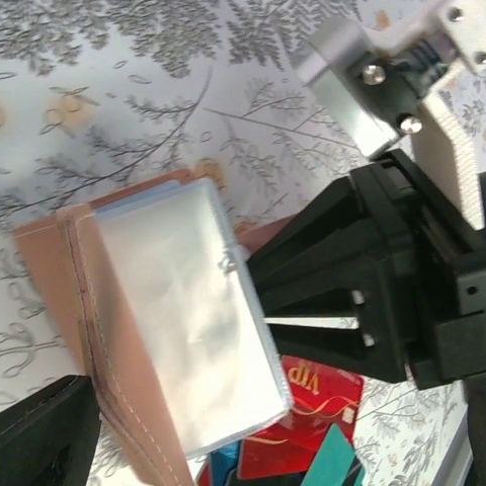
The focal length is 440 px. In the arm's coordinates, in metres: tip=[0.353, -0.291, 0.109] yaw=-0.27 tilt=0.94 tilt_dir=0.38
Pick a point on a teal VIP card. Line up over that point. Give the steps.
Teal VIP card: pixel (335, 468)
Where the gripper would land: (89, 350)
Gap right in the image ~ 0.148 m
Gap up in the image ~ -0.089 m
Image right, in the arm's axes = (cos(yaw), sin(yaw)) = (cos(-0.27), sin(-0.27)) = (0.964, -0.267)
Image up, in the arm's axes = (-sin(yaw), cos(yaw)) = (0.267, 0.964)
Move = gap right * image right + gap up * image up = 0.148 * (0.964, -0.267) + (-0.089) * (0.267, 0.964) = (0.119, -0.125) m
Goal = tip + move = (0.353, -0.291) + (0.119, -0.125) = (0.472, -0.416) m
Length of the move = sqrt(0.119**2 + (-0.125)**2) = 0.173 m
Already lined up (within 0.02 m)? 0.173 >= 0.02, so no
